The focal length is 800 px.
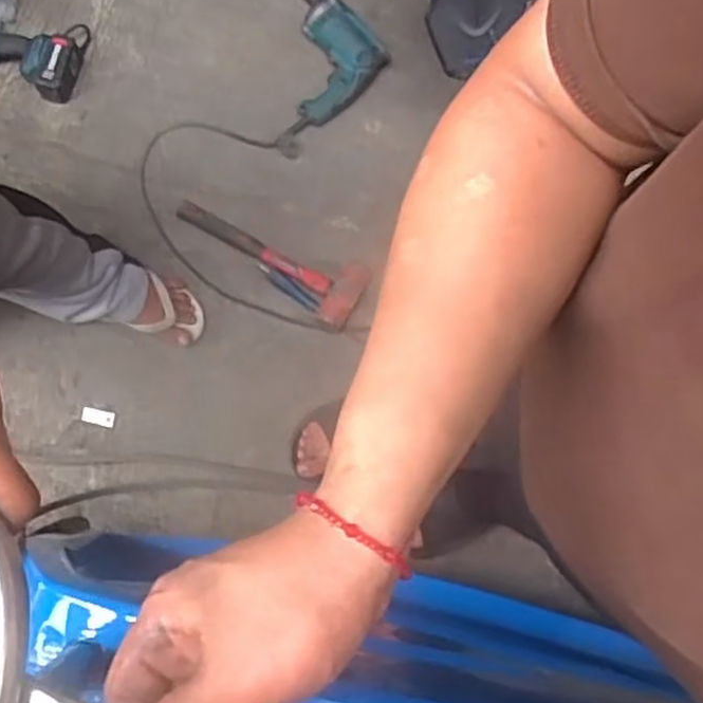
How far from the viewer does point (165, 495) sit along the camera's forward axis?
1327 mm

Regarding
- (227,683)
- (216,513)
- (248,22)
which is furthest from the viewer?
(248,22)

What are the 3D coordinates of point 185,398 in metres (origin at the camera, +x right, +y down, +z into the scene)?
(-0.296, 0.080, 1.376)

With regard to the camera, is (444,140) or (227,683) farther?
(444,140)

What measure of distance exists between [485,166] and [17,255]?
0.73 metres

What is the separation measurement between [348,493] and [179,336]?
1.08 metres

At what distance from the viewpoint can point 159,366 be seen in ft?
4.51

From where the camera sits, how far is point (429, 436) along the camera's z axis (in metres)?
0.34

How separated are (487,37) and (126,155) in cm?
67.3

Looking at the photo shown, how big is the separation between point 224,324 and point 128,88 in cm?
50.1

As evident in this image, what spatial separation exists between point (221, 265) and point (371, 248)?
10.85 inches

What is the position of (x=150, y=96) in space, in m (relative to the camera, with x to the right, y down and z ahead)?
(-0.388, -0.491, 1.451)

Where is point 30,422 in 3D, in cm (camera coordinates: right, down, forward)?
(-56.3, 12.5, 132.9)

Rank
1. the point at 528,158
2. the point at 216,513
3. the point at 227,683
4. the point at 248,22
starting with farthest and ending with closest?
the point at 248,22
the point at 216,513
the point at 528,158
the point at 227,683

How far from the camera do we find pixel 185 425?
1.36 metres

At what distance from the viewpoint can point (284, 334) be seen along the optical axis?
55.43 inches

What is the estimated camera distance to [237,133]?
1.45 m

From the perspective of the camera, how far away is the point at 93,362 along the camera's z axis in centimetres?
136.9

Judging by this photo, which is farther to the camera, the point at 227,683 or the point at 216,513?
the point at 216,513

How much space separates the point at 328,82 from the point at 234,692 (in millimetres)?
1307

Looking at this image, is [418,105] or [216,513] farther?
[418,105]

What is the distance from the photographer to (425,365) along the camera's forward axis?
1.124ft

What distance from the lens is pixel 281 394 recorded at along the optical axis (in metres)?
1.39
